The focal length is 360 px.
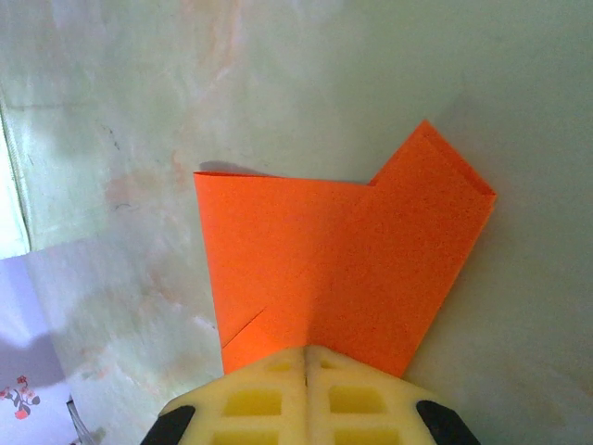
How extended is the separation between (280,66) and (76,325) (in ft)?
1.202

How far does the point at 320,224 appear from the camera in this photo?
79 millimetres

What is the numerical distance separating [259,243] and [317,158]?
3.1cm

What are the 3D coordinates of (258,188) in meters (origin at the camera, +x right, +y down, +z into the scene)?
(-0.010, -0.009, 0.090)

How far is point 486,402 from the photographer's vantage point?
0.207ft

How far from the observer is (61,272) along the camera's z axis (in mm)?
322

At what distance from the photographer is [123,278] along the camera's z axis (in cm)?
19.4

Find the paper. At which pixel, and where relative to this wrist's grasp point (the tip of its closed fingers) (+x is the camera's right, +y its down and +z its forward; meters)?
[343,269], offset (0.008, -0.027, -0.016)

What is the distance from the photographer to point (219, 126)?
0.097 metres

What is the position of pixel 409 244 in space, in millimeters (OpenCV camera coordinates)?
(20, 4, 65)

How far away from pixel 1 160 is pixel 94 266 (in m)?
0.209

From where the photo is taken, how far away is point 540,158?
0.157ft

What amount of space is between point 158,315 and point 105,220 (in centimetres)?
6.1

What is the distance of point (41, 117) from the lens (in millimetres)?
226

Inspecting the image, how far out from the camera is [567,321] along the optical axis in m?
0.051

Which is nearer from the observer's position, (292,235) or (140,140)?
(292,235)

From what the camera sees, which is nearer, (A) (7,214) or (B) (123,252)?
(B) (123,252)

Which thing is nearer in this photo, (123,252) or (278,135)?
(278,135)
